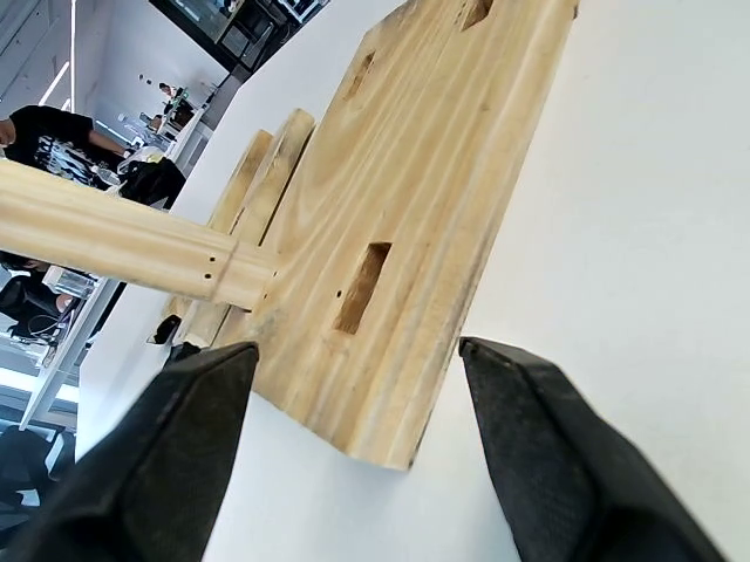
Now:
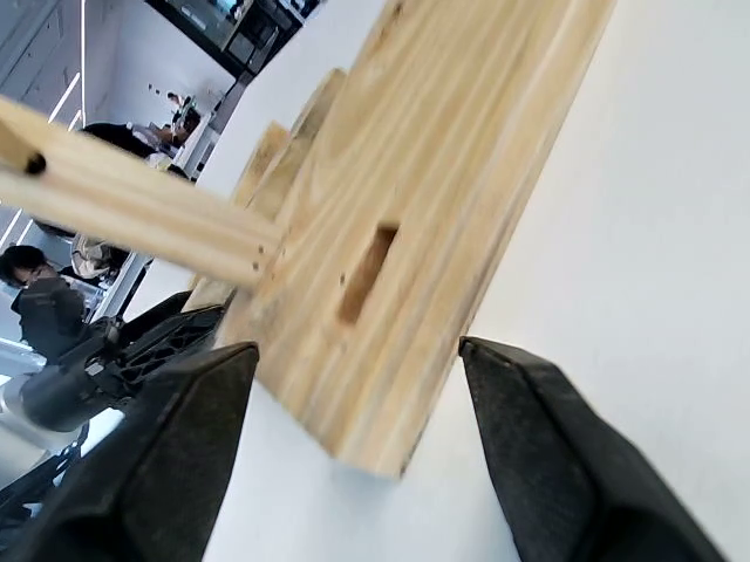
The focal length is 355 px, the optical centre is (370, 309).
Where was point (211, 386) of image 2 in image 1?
on the gripper
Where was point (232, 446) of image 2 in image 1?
on the gripper
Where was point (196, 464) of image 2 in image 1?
on the gripper
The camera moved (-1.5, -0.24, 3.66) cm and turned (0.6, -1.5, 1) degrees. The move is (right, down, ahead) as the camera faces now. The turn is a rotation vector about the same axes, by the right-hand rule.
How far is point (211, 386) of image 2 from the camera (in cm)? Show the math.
In image 1: it moves with the camera, so can't triangulate
Depth ≈ 7.3 cm
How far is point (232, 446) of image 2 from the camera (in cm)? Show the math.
In image 1: it moves with the camera, so can't triangulate
Depth ≈ 8.5 cm
